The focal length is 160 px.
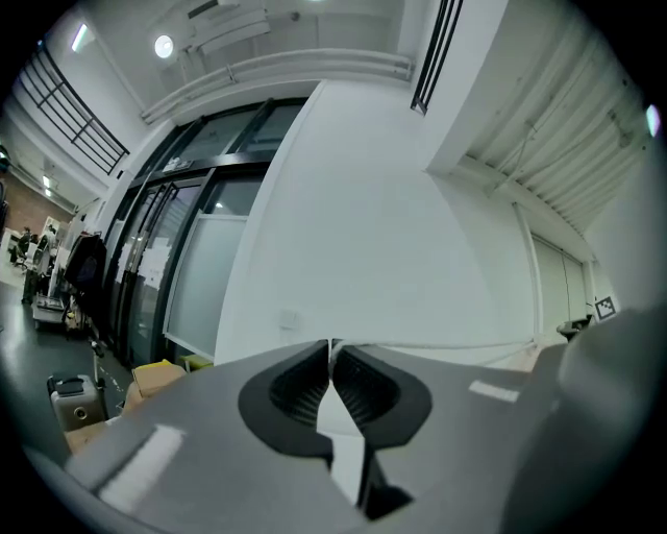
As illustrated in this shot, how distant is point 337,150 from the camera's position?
1.061 meters

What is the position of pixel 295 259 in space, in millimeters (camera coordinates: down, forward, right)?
(-21, 821, -183)

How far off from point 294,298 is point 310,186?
0.709 metres

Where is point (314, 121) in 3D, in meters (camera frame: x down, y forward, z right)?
(-1.373, 1.210, -0.151)

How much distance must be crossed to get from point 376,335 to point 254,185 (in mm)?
1685

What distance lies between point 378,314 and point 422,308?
0.245m

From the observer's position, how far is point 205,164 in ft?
4.675

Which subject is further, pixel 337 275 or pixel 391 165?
pixel 391 165

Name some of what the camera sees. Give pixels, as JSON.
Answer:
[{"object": "thin cord", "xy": [447, 348]}]

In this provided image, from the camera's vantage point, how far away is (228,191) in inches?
56.76

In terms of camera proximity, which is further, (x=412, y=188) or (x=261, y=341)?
(x=412, y=188)

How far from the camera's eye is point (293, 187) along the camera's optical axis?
958mm

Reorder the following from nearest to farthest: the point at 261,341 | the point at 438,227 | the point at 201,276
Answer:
1. the point at 261,341
2. the point at 438,227
3. the point at 201,276

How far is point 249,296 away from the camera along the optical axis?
764 millimetres

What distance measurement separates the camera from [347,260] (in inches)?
32.09

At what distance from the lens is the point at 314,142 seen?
43.34 inches

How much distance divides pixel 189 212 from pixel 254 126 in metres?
1.727

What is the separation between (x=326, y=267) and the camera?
2.644 feet
